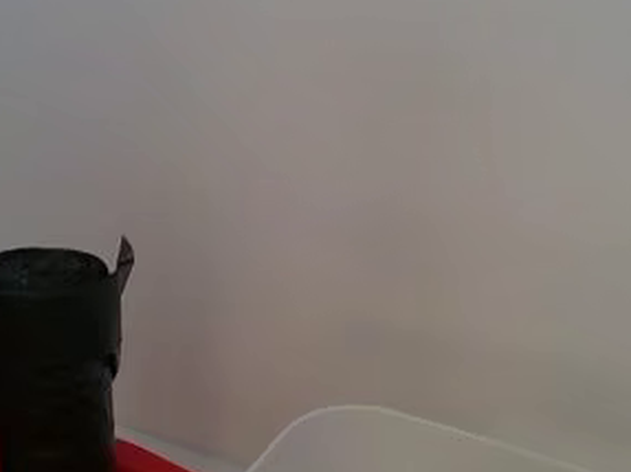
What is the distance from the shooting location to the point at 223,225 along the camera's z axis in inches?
15.74

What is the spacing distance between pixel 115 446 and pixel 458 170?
18.1 centimetres

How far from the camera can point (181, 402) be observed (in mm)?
454

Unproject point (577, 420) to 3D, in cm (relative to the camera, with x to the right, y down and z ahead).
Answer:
(11.1, 7.9, 37.0)

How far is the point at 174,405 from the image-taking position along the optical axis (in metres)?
0.457

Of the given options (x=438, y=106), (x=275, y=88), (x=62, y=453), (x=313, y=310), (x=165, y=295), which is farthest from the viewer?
(x=165, y=295)

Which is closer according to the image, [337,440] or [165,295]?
[337,440]

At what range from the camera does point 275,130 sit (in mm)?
370

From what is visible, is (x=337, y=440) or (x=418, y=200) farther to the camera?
(x=418, y=200)

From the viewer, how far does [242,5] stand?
35.4cm

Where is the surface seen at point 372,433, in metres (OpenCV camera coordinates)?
(0.020, 0.071, 0.307)

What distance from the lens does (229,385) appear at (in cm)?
43.7

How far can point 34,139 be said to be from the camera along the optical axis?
42.2 cm

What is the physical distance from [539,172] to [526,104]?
0.027m

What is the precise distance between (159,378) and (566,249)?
0.223 metres

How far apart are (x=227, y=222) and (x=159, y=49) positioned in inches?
3.25

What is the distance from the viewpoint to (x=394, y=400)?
40.2 cm

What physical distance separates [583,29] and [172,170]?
187 mm

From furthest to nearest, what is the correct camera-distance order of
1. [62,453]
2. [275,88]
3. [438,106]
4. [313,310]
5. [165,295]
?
[165,295]
[313,310]
[275,88]
[438,106]
[62,453]

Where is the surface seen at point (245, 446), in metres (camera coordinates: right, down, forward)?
(-0.037, 0.112, 0.450)

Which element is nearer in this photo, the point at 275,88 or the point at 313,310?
the point at 275,88

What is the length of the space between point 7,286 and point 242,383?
0.176 meters

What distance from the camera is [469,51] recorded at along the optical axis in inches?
12.91
